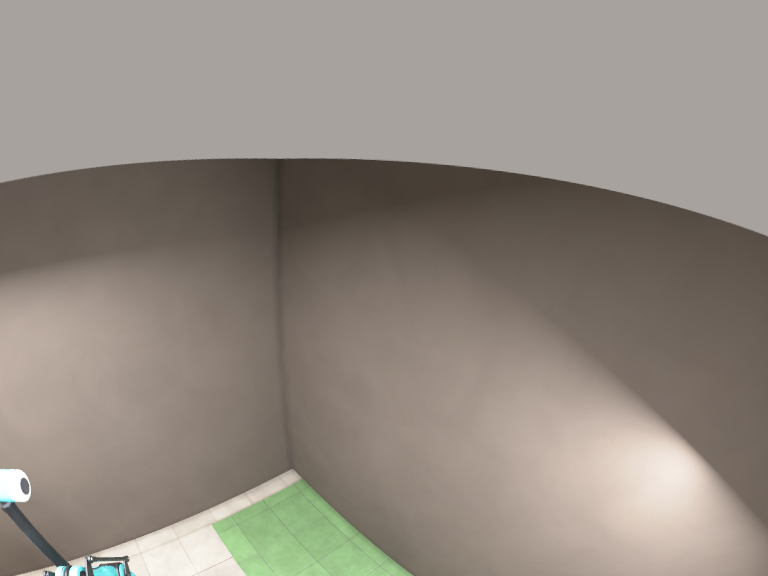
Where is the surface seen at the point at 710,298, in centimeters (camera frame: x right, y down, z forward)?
(84.7, 2.7, 62.1)

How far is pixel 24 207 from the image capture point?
2.991 ft

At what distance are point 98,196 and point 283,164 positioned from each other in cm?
102.2

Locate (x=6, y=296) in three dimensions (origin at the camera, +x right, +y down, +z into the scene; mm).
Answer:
(-1731, 39, 916)

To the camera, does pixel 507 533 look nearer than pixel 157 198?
Yes

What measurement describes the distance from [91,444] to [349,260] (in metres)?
1.851

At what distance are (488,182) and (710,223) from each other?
68.3 cm

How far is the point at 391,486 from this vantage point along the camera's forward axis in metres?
1.712

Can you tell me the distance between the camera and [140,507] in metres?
1.640

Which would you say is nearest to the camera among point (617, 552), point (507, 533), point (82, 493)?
point (617, 552)

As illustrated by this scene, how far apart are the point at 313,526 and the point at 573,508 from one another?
6.324ft

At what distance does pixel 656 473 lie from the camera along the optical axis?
755 mm

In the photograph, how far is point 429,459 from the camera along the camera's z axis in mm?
1461

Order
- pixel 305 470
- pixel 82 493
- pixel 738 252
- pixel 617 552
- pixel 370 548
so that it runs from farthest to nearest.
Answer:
pixel 305 470 > pixel 370 548 > pixel 82 493 > pixel 617 552 > pixel 738 252

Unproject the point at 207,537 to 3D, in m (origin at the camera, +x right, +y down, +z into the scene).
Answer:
(-1.280, 1.810, 1.842)

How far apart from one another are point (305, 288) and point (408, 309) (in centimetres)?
73.4

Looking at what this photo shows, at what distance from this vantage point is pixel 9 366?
0.956 m

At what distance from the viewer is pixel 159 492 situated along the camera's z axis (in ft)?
5.728

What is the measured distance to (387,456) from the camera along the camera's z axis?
1.676 m

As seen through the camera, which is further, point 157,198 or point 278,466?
point 278,466

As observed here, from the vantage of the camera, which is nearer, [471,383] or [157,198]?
[471,383]

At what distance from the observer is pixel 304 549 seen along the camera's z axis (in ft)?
6.303

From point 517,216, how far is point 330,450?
184.8 cm
